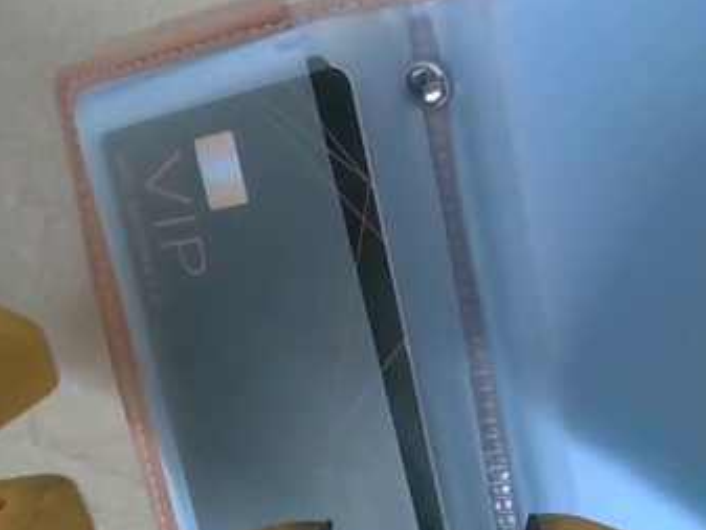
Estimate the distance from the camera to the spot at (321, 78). 4.3 in
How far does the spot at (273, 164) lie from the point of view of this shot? 4.7 in
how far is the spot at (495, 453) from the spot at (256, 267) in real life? 1.8 in
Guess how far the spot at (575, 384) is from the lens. 4.6 in
